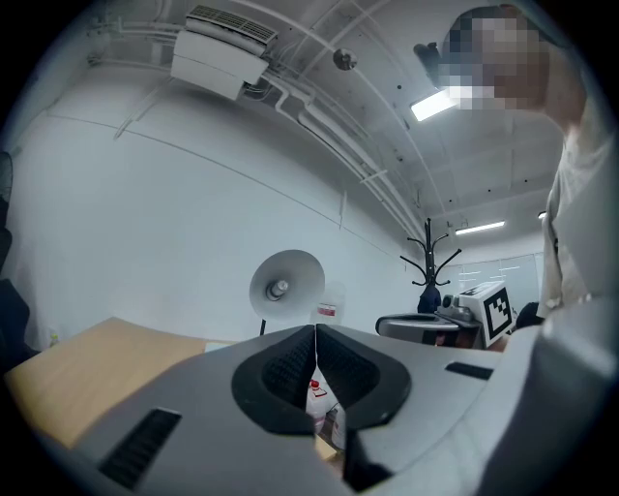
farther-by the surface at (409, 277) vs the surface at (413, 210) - 1.6 ft.
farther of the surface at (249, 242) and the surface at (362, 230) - The surface at (362, 230).
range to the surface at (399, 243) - 10.6 ft.
